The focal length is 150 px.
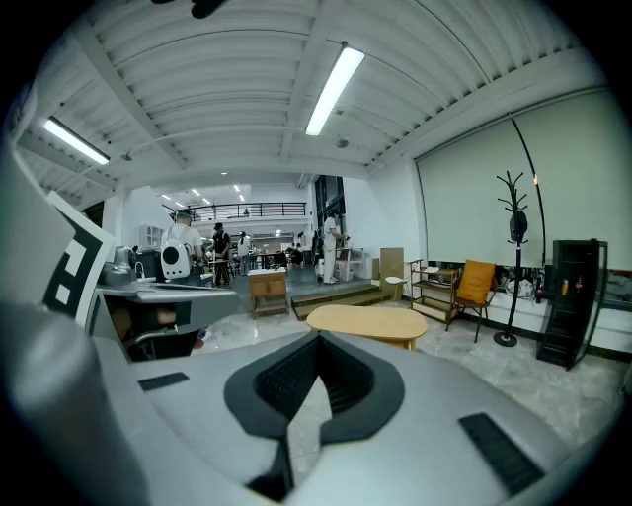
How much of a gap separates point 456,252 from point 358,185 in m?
2.813

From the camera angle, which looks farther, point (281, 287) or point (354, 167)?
point (354, 167)

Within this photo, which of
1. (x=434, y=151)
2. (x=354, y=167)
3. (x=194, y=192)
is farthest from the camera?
(x=194, y=192)

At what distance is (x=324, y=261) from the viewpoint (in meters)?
3.342

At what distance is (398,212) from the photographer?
101.17 inches

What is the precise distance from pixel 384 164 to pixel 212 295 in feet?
11.513

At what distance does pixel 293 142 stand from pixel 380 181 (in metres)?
1.932

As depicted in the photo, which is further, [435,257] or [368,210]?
[368,210]

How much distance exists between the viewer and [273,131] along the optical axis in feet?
5.992

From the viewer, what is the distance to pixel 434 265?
232.5 centimetres

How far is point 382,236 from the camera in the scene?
120.34 inches

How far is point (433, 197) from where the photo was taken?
80.22 inches

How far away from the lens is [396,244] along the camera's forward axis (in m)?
2.706

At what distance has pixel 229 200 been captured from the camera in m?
4.780

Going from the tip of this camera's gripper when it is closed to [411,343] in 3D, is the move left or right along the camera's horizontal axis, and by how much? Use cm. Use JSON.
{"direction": "right", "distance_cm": 64.1}

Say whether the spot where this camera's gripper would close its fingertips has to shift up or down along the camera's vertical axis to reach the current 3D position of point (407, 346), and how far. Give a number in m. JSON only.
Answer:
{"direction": "down", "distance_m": 0.586}

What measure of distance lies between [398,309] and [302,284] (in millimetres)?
2384

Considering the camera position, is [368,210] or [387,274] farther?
[368,210]

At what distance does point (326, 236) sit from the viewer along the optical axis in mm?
3178

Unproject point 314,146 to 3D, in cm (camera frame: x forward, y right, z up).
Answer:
(233.5, -8.3, 198.1)

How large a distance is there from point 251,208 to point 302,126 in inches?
154.39

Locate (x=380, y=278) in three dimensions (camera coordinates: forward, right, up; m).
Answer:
(3.105, 1.343, -0.471)

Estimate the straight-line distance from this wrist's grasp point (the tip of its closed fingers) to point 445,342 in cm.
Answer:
199.2

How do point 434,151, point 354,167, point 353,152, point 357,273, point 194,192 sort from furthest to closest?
point 194,192 → point 357,273 → point 354,167 → point 353,152 → point 434,151

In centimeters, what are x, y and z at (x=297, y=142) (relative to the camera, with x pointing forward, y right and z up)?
(218.1, -36.6, 194.9)

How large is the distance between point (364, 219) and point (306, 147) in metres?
2.147

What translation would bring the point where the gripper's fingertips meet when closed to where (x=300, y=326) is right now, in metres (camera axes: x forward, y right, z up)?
(1.910, -0.257, -0.950)
